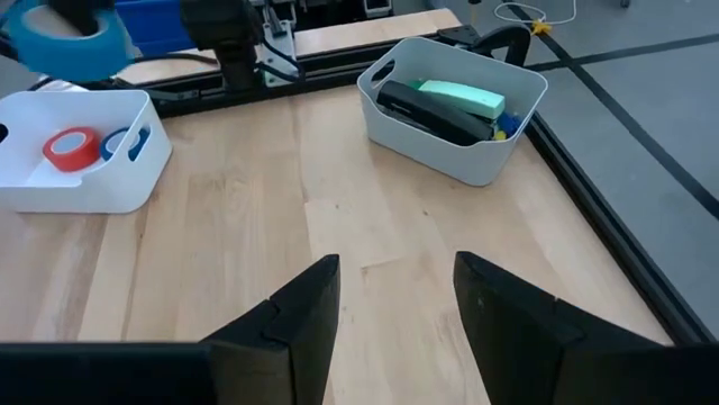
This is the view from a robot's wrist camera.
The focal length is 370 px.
Q: What's the range from the camera to pixel column 404, row 81?
a) 16.4cm b) 89.3cm c) 50.7cm d) 28.8cm
A: c
Q: What's the range from the camera to pixel column 270, row 269?
a) 38.1cm b) 23.1cm
A: a
Q: What's the range from the camera to pixel column 600, row 126?
a) 91.6cm b) 169.4cm
A: b
Q: What's the range from the camera to pixel column 278, row 147?
a) 49.1cm b) 108.0cm c) 237.5cm d) 22.3cm
A: a
Q: What's the range from the camera to pixel column 391, row 140?
a) 66.2cm b) 45.7cm c) 138.6cm d) 95.8cm
A: b
Q: What's the range from the camera to pixel column 438, row 82?
a) 226.1cm b) 104.4cm c) 48.2cm
A: c
Q: quick q: pixel column 597, row 90 under 400cm from the cam?
a) Yes b) No
A: a
Q: Between pixel column 404, row 81 and pixel column 600, row 126, how far is it?
a) 160.6cm b) 93.0cm
A: a
